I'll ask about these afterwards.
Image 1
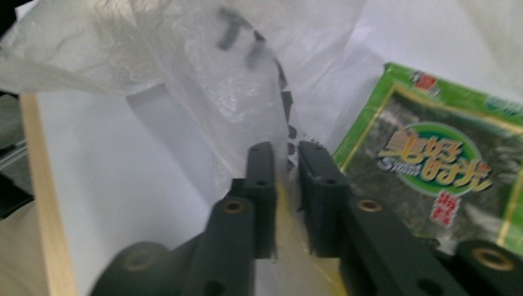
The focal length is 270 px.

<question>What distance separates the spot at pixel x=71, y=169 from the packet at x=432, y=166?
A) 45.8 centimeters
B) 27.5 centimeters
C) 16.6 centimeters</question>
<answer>B)</answer>
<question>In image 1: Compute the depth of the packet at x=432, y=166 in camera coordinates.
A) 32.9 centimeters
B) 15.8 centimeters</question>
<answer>B)</answer>
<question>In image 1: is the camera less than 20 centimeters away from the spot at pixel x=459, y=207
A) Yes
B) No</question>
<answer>A)</answer>
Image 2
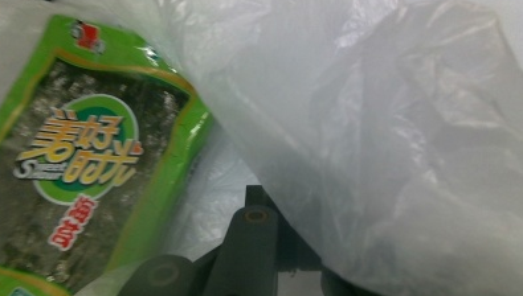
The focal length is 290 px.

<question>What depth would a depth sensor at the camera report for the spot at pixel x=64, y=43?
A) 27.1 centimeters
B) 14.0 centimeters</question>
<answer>B)</answer>
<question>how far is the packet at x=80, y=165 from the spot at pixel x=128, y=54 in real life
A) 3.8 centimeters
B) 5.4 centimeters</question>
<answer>B)</answer>
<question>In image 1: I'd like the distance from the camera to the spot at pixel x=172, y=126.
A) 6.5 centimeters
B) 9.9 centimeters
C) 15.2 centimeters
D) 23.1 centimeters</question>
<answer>D)</answer>
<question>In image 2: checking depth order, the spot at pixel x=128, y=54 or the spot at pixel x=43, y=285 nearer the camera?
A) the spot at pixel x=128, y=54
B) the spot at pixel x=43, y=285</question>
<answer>B)</answer>
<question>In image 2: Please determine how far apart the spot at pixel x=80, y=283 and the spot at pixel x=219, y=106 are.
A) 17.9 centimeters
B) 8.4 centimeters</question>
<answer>B)</answer>
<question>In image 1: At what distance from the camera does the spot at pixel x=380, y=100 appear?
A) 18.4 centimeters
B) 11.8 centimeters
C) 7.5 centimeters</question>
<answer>A)</answer>
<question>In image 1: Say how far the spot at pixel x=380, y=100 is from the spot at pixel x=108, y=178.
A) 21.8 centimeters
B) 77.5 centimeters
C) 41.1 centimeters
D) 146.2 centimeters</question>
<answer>A)</answer>
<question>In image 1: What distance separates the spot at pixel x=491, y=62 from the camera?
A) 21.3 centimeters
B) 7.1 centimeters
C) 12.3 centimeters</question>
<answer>A)</answer>
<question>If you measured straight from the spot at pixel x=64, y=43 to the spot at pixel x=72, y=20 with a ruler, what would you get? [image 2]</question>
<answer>1.2 centimeters</answer>
